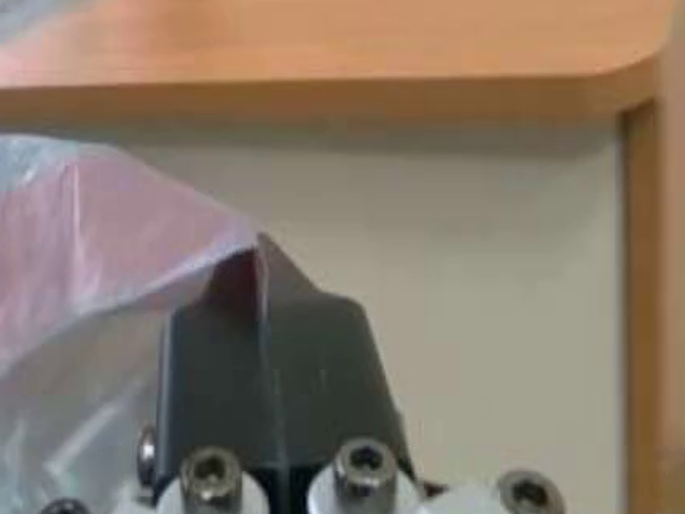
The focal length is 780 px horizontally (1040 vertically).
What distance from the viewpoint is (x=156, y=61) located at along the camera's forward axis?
1.358 ft

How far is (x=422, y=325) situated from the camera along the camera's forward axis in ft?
1.25

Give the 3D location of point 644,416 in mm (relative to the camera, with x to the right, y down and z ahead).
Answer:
(119, 48, 344)

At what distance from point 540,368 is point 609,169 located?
0.08 metres

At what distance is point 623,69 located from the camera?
29.3 centimetres

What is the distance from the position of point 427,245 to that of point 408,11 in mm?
95

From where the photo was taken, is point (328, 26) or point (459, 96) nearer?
point (459, 96)

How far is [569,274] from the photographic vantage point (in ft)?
1.10

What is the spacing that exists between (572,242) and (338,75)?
107 mm

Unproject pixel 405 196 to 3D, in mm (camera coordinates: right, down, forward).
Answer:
(26, -20, 356)

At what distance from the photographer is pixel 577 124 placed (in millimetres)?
308

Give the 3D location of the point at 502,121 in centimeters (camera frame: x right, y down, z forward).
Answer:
(6.0, -4.0, 31.7)

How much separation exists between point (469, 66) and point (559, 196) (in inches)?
2.04

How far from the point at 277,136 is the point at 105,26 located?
190 mm

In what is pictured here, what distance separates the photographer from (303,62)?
0.36 m

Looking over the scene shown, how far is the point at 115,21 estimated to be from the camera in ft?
1.63

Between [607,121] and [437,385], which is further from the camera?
[437,385]

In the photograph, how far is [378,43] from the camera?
36.5cm

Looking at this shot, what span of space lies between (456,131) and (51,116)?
0.23 meters

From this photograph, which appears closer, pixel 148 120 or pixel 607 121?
pixel 607 121

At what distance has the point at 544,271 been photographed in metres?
0.34
